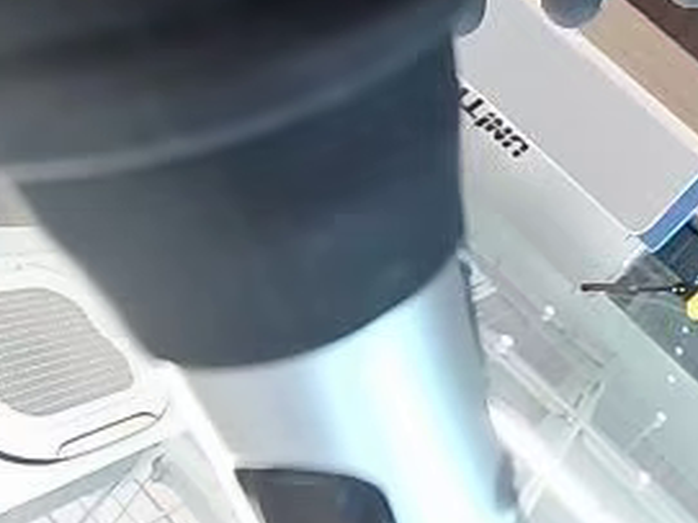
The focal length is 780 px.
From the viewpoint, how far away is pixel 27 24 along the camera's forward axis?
0.055 meters

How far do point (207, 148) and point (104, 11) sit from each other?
11 millimetres

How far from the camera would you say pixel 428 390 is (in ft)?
0.247

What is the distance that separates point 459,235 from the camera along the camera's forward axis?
7.3 centimetres

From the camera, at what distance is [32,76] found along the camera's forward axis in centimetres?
5.5

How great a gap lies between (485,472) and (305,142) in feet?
0.151

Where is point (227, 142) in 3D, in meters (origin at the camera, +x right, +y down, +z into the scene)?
(-0.009, -0.009, 0.058)

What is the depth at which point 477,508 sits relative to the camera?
87mm

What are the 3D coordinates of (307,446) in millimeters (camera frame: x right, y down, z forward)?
(-4, 17, 77)

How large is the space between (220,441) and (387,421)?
0.018m

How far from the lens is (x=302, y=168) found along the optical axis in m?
0.060

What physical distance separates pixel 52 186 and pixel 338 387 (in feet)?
0.094

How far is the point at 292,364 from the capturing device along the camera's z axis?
71 millimetres

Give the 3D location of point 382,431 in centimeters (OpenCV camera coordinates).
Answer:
(0.3, 1.6, 7.6)

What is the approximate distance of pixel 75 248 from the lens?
0.068 m

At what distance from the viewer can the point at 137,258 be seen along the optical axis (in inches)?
2.57

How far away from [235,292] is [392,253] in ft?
0.043
